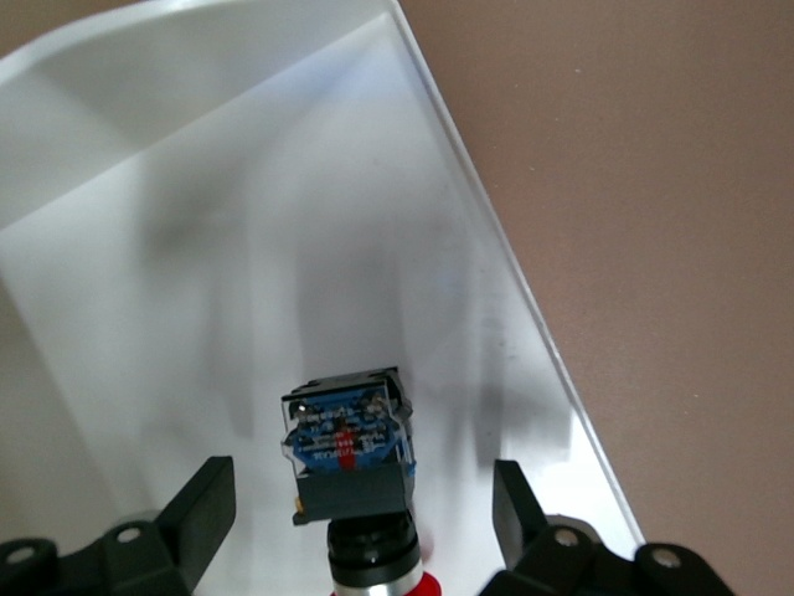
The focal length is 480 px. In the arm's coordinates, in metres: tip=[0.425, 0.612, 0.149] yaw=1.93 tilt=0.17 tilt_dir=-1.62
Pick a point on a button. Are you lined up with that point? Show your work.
Button: at (354, 466)
Spot straight below the gripper: (368, 474)
Gap right in the image ≈ 0.001 m
Gap up in the image ≈ 0.011 m
Image right, in the arm's axes = (cos(yaw), sin(yaw)) = (cos(1.93), sin(1.93)) = (-0.352, 0.936)
Image up, in the arm's axes = (-sin(yaw), cos(yaw)) = (-0.936, -0.352)
Move = gap right * image right + gap up * image up = 0.001 * (-0.352, 0.936) + 0.011 * (-0.936, -0.352) = (-0.011, -0.003) m
New position = tip + move = (0.425, 0.612) + (-0.011, -0.003) = (0.414, 0.609) m
Distance to move = sqrt((-0.011)^2 + (-0.003)^2) = 0.011 m
Lined up (within 0.02 m)? 0.011 < 0.02, so yes
